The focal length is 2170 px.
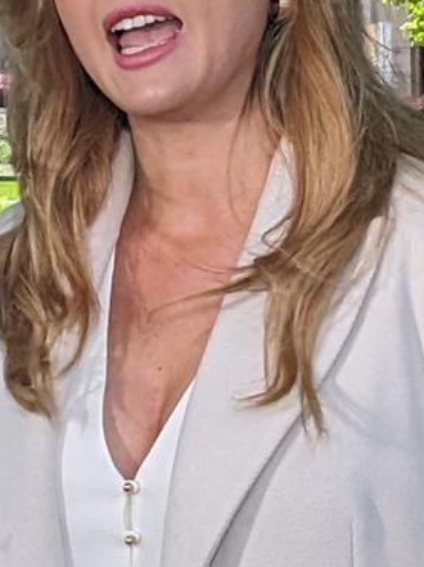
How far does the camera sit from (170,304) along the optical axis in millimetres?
2299

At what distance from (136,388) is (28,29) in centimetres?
51

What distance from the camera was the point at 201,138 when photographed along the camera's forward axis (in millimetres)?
2329

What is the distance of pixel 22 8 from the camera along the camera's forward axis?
2521mm

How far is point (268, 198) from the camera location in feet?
7.41

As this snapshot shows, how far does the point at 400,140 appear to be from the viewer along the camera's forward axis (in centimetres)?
230

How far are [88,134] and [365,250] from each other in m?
0.46

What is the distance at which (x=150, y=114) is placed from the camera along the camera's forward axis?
229 cm

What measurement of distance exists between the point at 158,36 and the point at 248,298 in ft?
0.97

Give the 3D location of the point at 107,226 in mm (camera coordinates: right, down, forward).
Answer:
(-115, -63, 2411)

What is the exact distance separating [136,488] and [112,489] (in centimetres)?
3

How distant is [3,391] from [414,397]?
44 centimetres

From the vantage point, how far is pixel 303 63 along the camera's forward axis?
233 centimetres

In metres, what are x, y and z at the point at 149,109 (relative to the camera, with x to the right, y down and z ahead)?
(-0.07, -0.18, 2.28)

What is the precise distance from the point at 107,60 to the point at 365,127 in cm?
28

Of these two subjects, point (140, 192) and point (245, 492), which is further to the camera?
point (140, 192)

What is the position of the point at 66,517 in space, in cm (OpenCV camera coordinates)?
(-15, 23, 218)

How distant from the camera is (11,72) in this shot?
8.51 ft

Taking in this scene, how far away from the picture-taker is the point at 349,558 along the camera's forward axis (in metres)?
2.05
